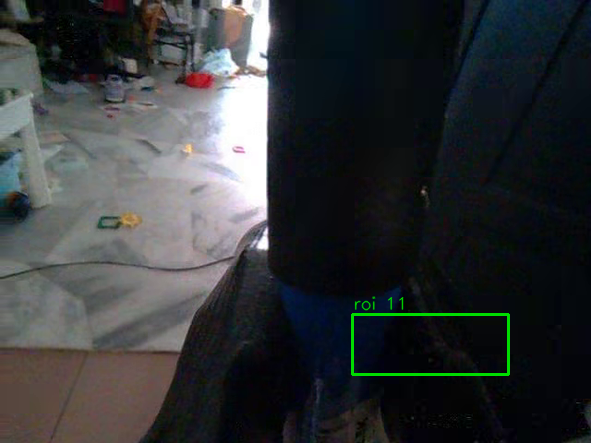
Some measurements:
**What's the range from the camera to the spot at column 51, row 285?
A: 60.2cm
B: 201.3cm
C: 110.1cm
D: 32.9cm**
C

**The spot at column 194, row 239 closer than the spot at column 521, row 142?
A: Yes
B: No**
B

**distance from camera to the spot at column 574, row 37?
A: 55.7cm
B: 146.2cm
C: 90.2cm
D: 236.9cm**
A

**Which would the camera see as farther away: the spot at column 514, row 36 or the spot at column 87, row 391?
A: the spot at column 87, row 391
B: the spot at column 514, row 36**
A

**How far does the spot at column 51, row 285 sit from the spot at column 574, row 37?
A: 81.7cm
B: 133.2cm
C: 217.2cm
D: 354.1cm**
B

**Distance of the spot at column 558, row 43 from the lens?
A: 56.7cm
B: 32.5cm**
A

